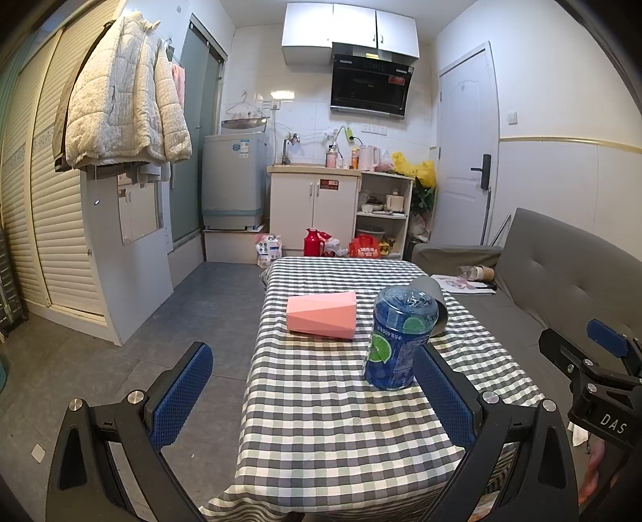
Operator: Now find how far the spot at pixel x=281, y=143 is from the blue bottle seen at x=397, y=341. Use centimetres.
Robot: 227 cm
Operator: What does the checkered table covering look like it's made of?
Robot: Woven fabric, possibly cotton.
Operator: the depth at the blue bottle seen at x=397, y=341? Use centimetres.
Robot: 22 cm
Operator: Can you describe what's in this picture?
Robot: A wide-angle view of a small living space shows a table with a checkered cloth holding a pink object and a blue bottle, with a grey sofa on the right, a kitchenette at the back, and black gripper jaws with blue pads in the foreground.
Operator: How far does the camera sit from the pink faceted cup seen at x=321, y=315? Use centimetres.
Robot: 33 cm
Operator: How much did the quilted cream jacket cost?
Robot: Can't tell from the photo.
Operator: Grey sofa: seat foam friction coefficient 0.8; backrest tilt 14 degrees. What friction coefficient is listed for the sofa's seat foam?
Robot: The listed friction coefficient is 0.8.
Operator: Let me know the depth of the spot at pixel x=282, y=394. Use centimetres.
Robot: 25 cm
